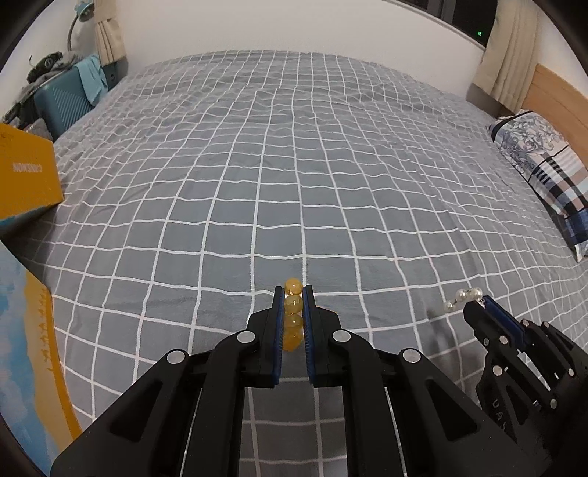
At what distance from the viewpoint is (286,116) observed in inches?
17.20

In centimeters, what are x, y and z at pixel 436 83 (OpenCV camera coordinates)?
(70.8, -78.2, 73.7)

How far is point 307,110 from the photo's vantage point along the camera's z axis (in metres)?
0.464

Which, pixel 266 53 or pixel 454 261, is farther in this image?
pixel 266 53

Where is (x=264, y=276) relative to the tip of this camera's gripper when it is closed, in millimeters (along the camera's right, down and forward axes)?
(-24, -4, 67)

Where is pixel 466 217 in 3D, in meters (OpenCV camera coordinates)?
(0.280, -0.039, 0.285)

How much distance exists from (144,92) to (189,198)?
67.9 centimetres

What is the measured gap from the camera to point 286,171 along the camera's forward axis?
301mm

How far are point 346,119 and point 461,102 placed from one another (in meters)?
0.797

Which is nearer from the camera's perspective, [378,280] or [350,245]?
[378,280]

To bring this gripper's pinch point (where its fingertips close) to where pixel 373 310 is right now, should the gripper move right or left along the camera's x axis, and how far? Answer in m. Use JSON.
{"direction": "right", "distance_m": 0.072}

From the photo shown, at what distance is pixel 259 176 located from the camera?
0.944 feet

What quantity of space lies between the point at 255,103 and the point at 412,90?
0.612 meters

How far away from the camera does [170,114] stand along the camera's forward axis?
42.7cm

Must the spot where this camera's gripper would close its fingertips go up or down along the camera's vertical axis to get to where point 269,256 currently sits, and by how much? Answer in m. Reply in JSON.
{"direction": "up", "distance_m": 0.021}

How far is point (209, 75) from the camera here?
0.572m

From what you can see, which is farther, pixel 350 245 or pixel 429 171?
pixel 429 171

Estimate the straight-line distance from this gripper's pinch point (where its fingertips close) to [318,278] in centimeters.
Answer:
7.2

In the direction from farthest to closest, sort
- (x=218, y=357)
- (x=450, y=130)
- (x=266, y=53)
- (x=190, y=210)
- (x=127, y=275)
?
(x=266, y=53)
(x=450, y=130)
(x=190, y=210)
(x=127, y=275)
(x=218, y=357)

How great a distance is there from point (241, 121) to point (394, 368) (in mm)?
482

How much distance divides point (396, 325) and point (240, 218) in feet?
0.612

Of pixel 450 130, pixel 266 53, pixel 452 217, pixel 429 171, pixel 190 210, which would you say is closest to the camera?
pixel 190 210

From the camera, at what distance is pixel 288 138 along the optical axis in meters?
0.372

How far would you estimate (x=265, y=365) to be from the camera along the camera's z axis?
0.209 feet

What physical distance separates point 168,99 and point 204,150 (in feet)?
1.255

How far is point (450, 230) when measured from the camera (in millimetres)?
256

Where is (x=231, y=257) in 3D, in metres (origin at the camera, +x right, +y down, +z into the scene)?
(-0.057, 0.015, 0.205)
